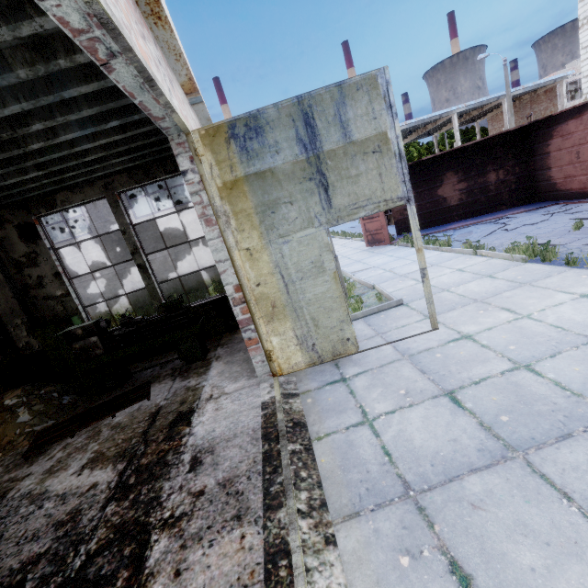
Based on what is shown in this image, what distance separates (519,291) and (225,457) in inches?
224

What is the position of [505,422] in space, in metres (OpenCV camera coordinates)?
(2.10, 1.27, 2.92)

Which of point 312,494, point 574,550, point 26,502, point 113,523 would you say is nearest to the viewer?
point 574,550

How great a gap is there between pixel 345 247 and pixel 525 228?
861 centimetres

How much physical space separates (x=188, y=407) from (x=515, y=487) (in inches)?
170

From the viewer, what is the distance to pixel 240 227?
4.27m

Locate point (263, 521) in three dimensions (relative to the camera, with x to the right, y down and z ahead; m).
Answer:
(-0.27, 2.00, 2.59)

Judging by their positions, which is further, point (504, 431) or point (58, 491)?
point (58, 491)

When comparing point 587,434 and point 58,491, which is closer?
point 587,434

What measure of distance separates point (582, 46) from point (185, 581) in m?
24.2

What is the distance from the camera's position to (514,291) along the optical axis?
5492 millimetres

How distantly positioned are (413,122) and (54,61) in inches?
1413

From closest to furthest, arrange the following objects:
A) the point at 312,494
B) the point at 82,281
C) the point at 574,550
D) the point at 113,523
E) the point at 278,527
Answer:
the point at 574,550, the point at 278,527, the point at 312,494, the point at 113,523, the point at 82,281

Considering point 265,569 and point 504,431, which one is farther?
point 504,431

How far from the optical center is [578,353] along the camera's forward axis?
11.5ft

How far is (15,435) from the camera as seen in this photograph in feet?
18.3

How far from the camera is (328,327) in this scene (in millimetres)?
4695

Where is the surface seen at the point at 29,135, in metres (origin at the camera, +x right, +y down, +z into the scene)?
(-3.84, -2.30, 4.27)

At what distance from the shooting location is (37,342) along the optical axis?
724 centimetres

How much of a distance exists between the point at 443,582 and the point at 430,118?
38458 millimetres

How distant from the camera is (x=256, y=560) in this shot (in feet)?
7.54

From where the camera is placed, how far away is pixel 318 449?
10.8ft

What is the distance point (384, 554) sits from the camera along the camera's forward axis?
217 centimetres
